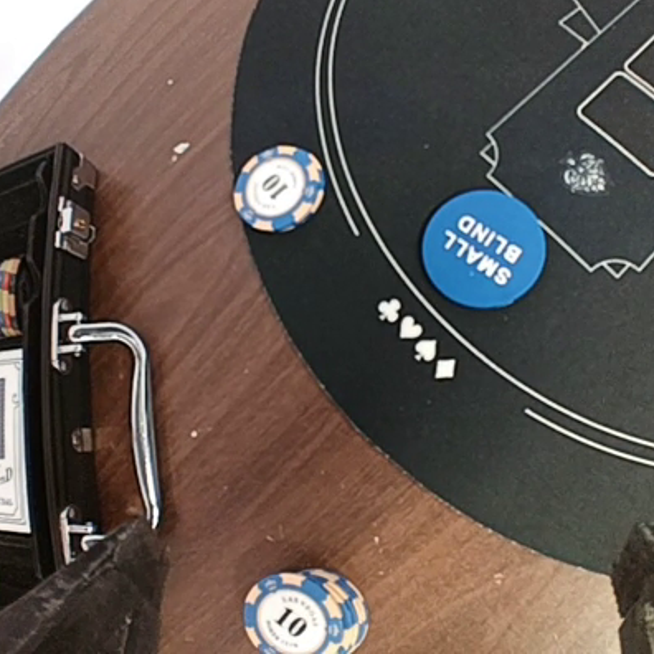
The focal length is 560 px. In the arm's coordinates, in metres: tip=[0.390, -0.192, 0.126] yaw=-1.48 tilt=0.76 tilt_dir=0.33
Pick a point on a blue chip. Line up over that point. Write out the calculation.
Blue chip: pixel (484, 250)
Going straight down, the gripper lands at: (452, 503)
Gap right in the picture ≈ 0.016 m
Gap up in the picture ≈ 0.097 m
Picture right, in the arm's axes = (cos(yaw), sin(yaw)) = (cos(-1.48), sin(-1.48)) = (0.091, -0.996)
Picture up, in the arm's axes = (-sin(yaw), cos(yaw)) = (0.996, 0.091)
Move = gap right × picture right + gap up × picture up = 0.016 × (0.091, -0.996) + 0.097 × (0.996, 0.091) = (0.098, -0.007) m
Goal = tip + move = (0.390, -0.192) + (0.098, -0.007) = (0.488, -0.199) m
Distance to move = √(0.098² + (-0.007)²) = 0.098 m
Lined up before the move (within 0.02 m)? 0.098 ≥ 0.02, so no
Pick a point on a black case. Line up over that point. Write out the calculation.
Black case: pixel (47, 190)
Going straight down, the gripper lands at: (452, 503)
Gap right in the picture ≈ -0.190 m
Gap up in the picture ≈ 0.134 m
Picture right, in the arm's axes = (cos(yaw), sin(yaw)) = (cos(-1.48), sin(-1.48)) = (0.091, -0.996)
Picture up, in the arm's axes = (-sin(yaw), cos(yaw)) = (0.996, 0.091)
Move = gap right × picture right + gap up × picture up = -0.190 × (0.091, -0.996) + 0.134 × (0.996, 0.091) = (0.116, 0.201) m
Goal = tip + move = (0.390, -0.192) + (0.116, 0.201) = (0.506, 0.009) m
Distance to move = √(0.116² + 0.201²) = 0.232 m
Lined up before the move (within 0.02 m)? 0.232 ≥ 0.02, so no
